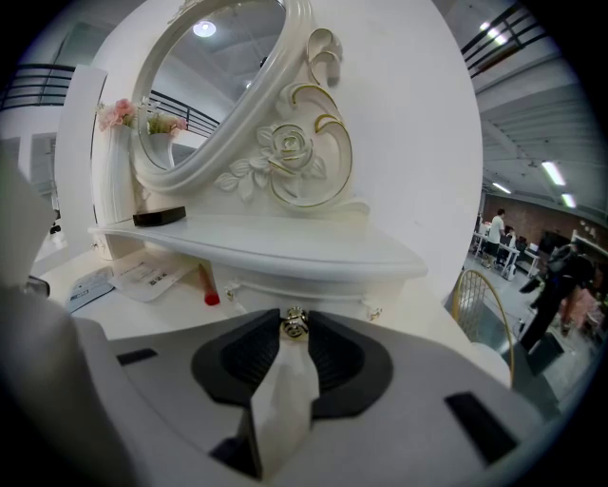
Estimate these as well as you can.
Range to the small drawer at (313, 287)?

It's roughly 11 centimetres from the lens.

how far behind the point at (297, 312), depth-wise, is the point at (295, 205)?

Looks like 9 centimetres.

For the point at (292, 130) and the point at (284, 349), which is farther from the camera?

I'd go with the point at (292, 130).

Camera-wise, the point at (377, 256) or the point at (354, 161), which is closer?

I'd say the point at (377, 256).

